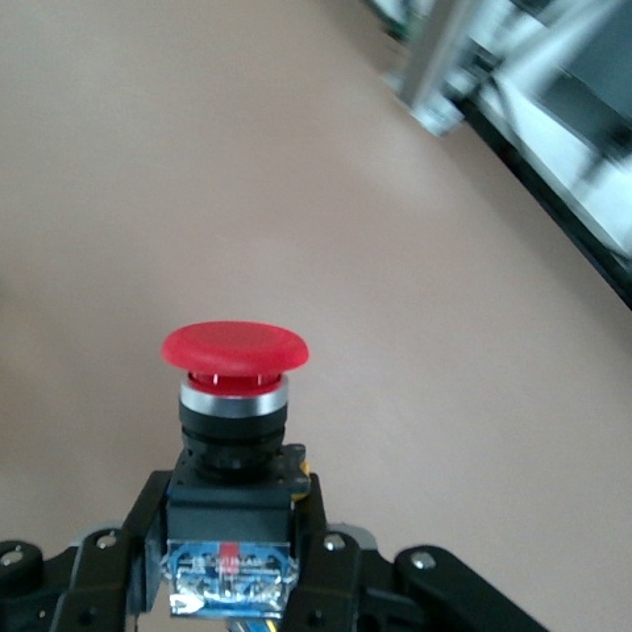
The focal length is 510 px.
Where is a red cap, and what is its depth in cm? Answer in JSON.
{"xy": [238, 358], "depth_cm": 13.1}
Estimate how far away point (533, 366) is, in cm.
48.0
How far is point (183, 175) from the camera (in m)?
0.515
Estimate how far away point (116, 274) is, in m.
0.504
